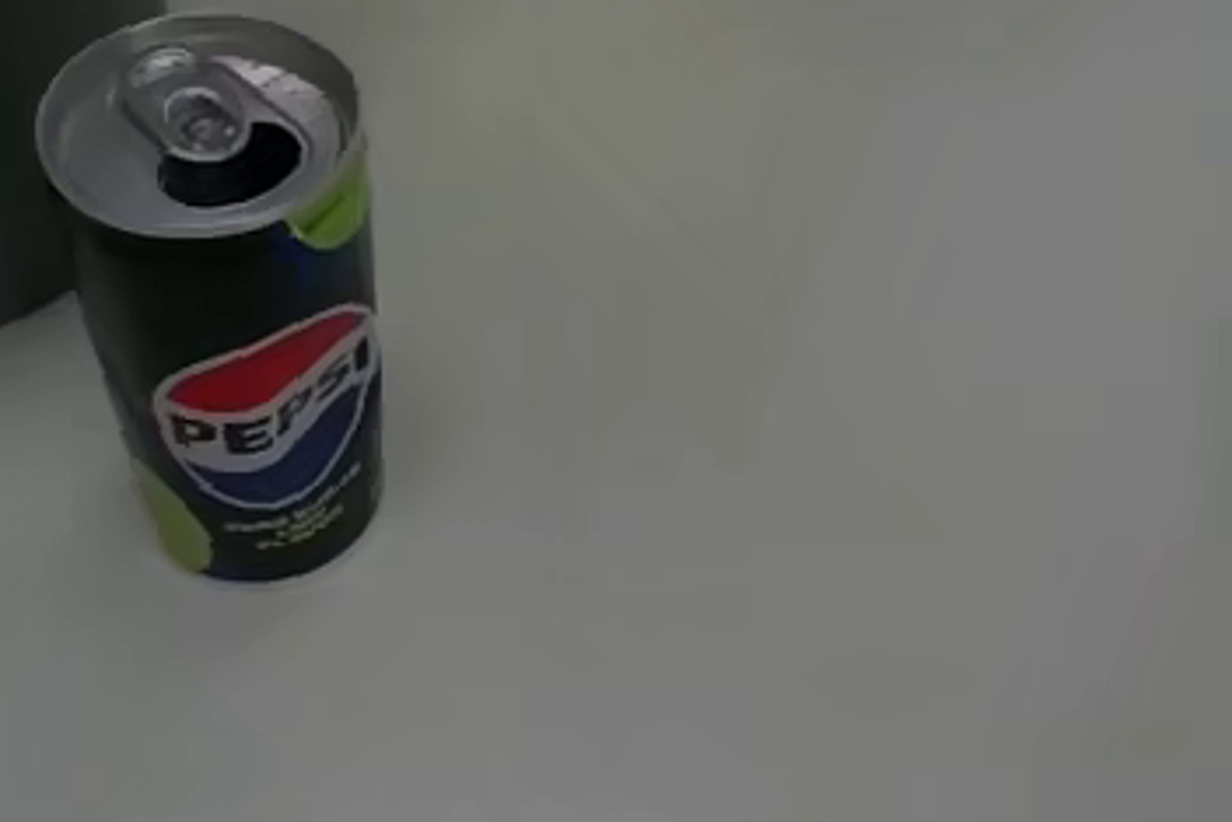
[request] width check, the can at pixel (229, 302) vs 2.5 centimeters: is it wider
Return JSON.
[reply] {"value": true}
[request] Compute the depth of the can at pixel (229, 302) in camera coordinates. (in cm) Return JSON.
[reply] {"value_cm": 21.9}
[request] From the image, estimate how long the can at pixel (229, 302) really is. (in cm) Return JSON.
[reply] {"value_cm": 11.0}
